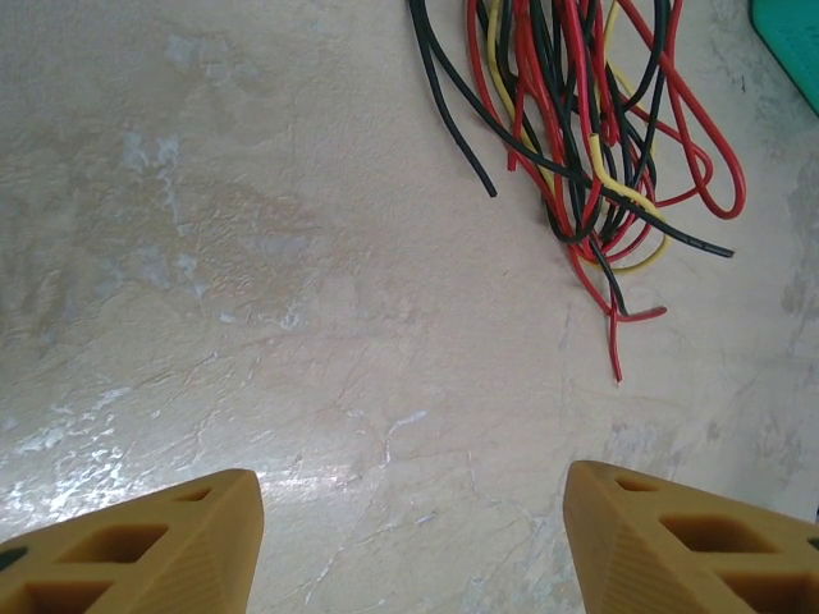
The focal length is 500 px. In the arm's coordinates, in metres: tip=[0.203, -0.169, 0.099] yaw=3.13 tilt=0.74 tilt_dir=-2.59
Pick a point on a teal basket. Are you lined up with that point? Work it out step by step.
Teal basket: pixel (786, 24)
Going straight down, the gripper lands at: (246, 390)
Error right in the picture ≈ 0.360 m
Error up in the picture ≈ 0.202 m
Picture right, in the arm's axes = (cos(yaw), sin(yaw)) = (cos(3.13), sin(3.13)) = (-1.000, 0.012)
Picture up, in the arm's axes = (-sin(yaw), cos(yaw)) = (-0.012, -1.000)
Move = error right × picture right + error up × picture up = 0.360 × (-1.000, 0.012) + 0.202 × (-0.012, -1.000) = (-0.362, -0.198) m
New position = tip + move = (0.203, -0.169) + (-0.362, -0.198) = (-0.159, -0.367) m
Length of the move = √((-0.362)² + (-0.198)²) = 0.413 m
Lined up (within 0.02 m)? 0.413 ≥ 0.02, so no
